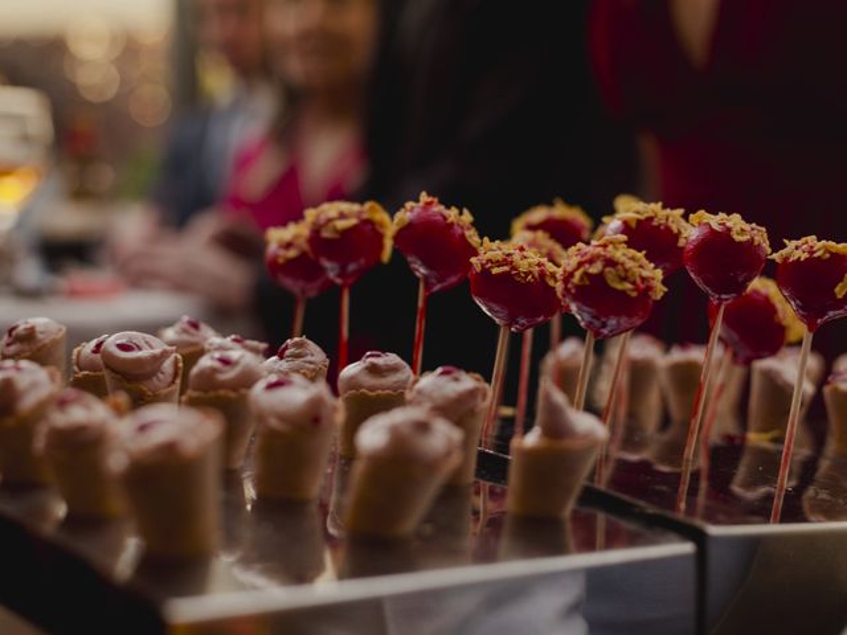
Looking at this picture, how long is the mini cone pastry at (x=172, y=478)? 5.4 cm
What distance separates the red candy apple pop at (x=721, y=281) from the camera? 71.9 cm
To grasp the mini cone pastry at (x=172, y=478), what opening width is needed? 3.3 cm
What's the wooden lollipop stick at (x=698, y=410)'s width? 0.4 cm
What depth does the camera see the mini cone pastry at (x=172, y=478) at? 58.7 cm
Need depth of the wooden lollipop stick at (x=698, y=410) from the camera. 76.3 cm
